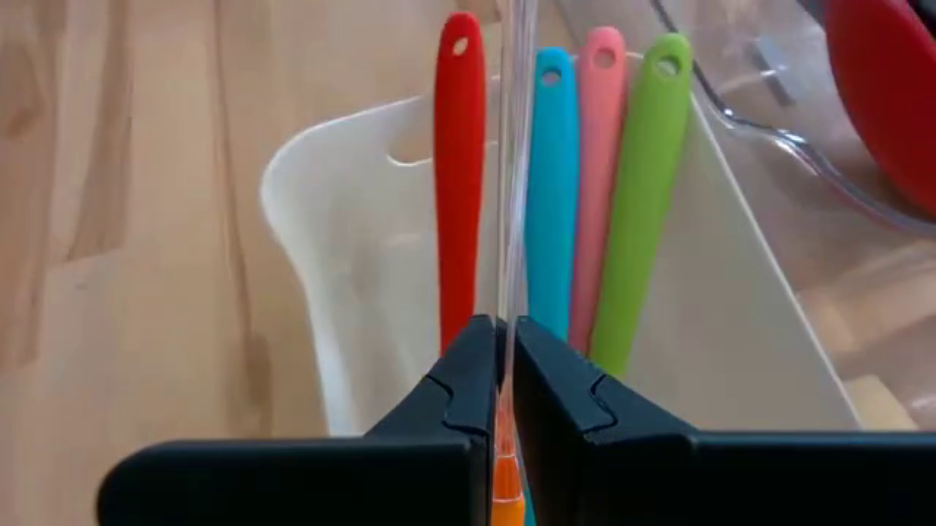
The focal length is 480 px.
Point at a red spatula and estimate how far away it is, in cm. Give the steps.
Pixel: (459, 100)
Opposite edges: (435, 181), (482, 182)
Apparent size = √((482 − 435)² + (182 − 181)²) = 47 px
Physical size ≈ 1.5 cm
Distance = focal length × physical size / apparent size = 480 × 1.5 / 47 = 15.3 cm
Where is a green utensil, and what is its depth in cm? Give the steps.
Pixel: (658, 104)
Opposite edges: (613, 199), (667, 208)
Apparent size = √((667 − 613)² + (208 − 199)²) = 55 px
Physical size ≈ 1.7 cm
Distance = focal length × physical size / apparent size = 480 × 1.7 / 55 = 14.8 cm
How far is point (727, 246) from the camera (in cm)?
13.9
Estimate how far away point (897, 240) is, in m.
0.207
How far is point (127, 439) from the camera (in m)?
0.207
